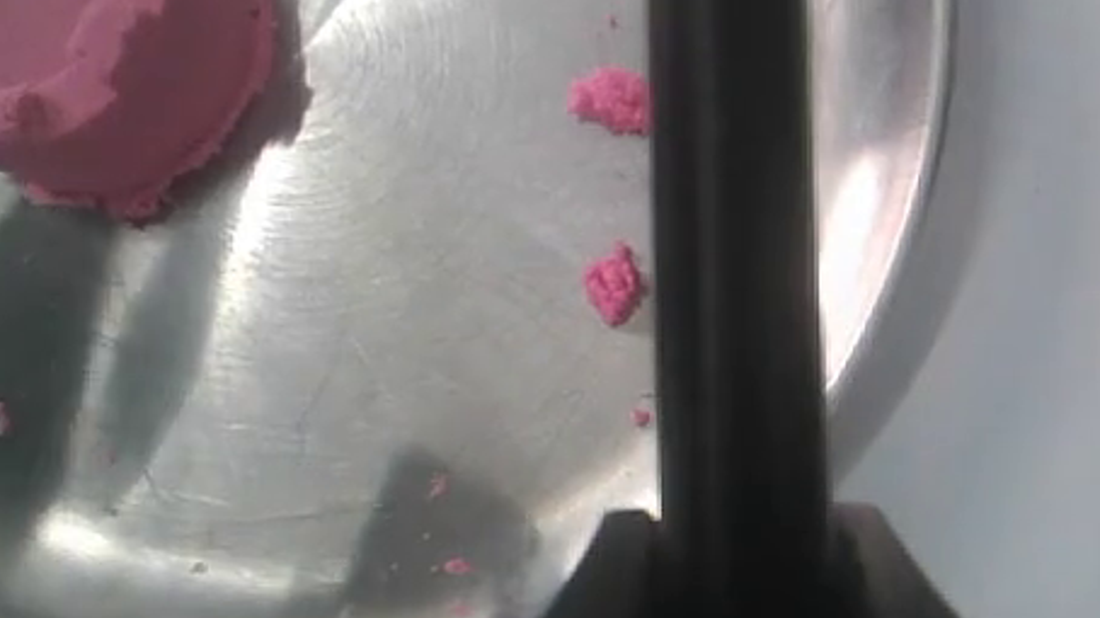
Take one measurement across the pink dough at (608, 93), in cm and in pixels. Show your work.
Actual size ~ 1.1 cm
Edge pixels: (608, 66), (608, 127)
Apparent size = 127 - 66 = 61 px
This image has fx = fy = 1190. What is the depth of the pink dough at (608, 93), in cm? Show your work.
Depth = focal length * actual size / apparent size = 1190 * 1.1 / 61 = 21.5 cm
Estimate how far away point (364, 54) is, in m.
0.240
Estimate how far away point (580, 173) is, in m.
0.234
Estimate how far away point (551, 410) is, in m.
0.234
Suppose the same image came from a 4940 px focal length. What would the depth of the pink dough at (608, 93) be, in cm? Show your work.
Depth = focal length * actual size / apparent size = 4940 * 1.1 / 61 = 89.1 cm
